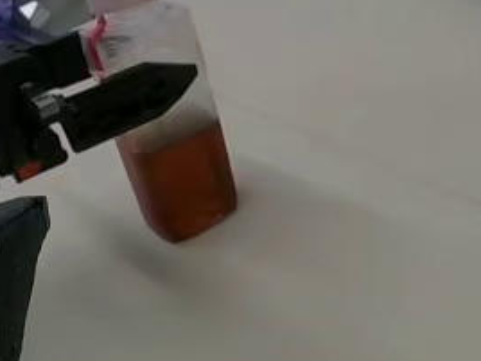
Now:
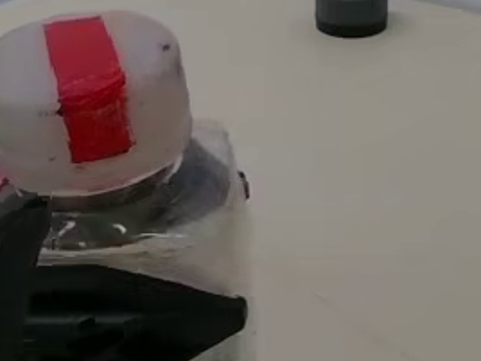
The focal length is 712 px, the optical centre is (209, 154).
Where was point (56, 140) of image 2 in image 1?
moved
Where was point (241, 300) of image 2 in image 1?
moved
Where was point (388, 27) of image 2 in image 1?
out of view
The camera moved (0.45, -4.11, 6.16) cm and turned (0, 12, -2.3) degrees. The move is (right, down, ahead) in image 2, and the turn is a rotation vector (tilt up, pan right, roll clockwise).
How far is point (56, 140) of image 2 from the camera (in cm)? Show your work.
Match in image 1: it moved, so can't triangulate
Depth by eye ≈ 13.0 cm
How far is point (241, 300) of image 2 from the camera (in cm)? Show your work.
Match in image 1: it moved, so can't triangulate
Depth by eye ≈ 15.2 cm
